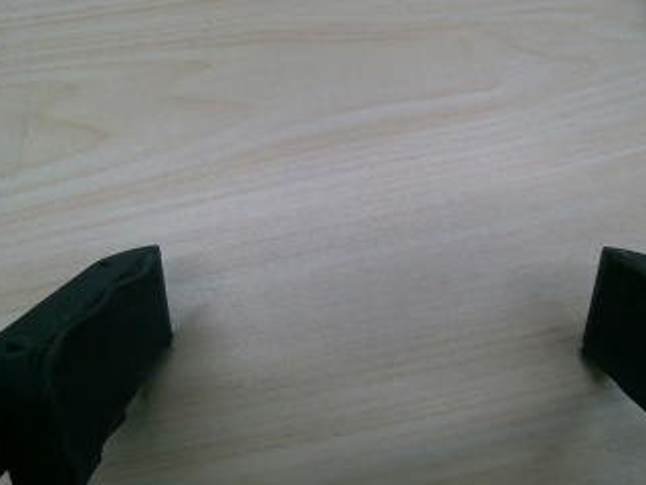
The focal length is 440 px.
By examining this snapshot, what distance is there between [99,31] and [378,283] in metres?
0.126

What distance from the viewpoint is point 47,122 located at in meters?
0.131

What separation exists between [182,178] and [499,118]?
9.1cm

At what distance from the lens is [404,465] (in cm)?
8.7

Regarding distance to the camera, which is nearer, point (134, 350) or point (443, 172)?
point (134, 350)

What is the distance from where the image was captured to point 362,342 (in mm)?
98

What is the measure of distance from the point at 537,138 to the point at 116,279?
111mm

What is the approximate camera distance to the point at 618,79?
0.422 ft

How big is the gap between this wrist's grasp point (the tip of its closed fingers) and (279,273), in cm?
2.5

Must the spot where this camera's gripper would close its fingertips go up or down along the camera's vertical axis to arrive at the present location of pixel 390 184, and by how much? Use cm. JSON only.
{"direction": "up", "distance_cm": 2.3}

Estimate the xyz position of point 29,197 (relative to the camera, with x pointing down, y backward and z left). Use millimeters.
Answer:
(-12, -120, 79)

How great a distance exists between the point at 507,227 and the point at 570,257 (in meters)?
0.016

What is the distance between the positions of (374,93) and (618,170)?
71 mm

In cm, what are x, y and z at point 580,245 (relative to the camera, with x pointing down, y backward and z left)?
(0.1, -10.6, -6.4)

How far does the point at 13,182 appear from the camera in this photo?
122 mm

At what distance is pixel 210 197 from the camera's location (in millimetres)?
117

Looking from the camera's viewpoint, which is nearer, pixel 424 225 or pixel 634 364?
pixel 634 364

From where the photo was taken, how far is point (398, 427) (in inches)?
3.55

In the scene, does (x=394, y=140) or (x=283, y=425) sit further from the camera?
(x=394, y=140)

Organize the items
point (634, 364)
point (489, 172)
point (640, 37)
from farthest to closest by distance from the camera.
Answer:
point (640, 37)
point (489, 172)
point (634, 364)

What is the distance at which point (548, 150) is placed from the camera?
0.118m

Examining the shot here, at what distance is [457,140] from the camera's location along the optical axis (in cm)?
12.1

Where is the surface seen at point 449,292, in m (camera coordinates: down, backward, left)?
(0.012, -0.102, -0.030)

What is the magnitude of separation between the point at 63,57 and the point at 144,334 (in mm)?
111

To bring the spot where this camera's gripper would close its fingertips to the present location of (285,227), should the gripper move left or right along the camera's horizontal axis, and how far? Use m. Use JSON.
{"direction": "left", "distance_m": 0.023}

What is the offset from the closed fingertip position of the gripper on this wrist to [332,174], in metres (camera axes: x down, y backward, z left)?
(-0.026, -0.005, 0.011)

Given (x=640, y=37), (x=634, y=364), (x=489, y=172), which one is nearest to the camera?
(x=634, y=364)
